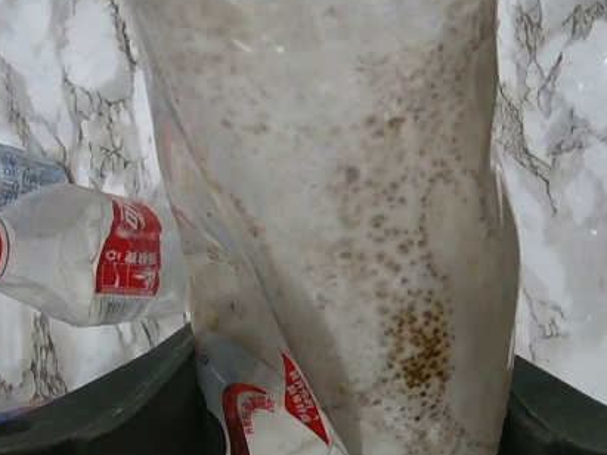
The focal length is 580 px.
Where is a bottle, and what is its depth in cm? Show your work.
Location: (83, 254)
Opposite edges: (33, 306), (61, 187)
Size in pixels = sqrt((61 - 33)^2 + (306 - 187)^2) = 122 px
True size ≈ 5.1 cm
Depth = focal length * true size / size in pixels = 580 * 5.1 / 122 = 24.2 cm
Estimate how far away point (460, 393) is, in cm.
7.1
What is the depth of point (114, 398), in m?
0.089
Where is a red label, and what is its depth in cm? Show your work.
Location: (129, 263)
Opposite edges: (126, 295), (133, 200)
Size in pixels = sqrt((133 - 126)^2 + (295 - 200)^2) = 95 px
True size ≈ 4.3 cm
Depth = focal length * true size / size in pixels = 580 * 4.3 / 95 = 26.3 cm
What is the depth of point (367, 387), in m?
0.068
